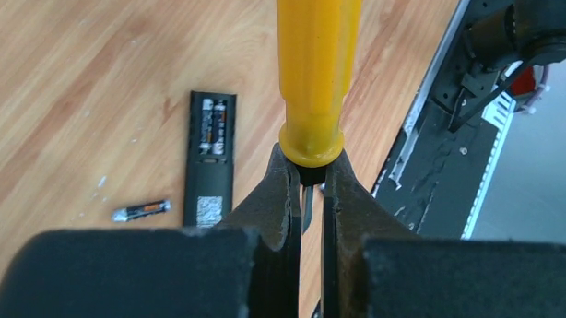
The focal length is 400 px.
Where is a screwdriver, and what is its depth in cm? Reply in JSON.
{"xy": [321, 17], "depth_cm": 7.8}
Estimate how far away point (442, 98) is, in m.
0.44
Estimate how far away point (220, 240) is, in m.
0.03
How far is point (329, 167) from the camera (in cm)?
11.6
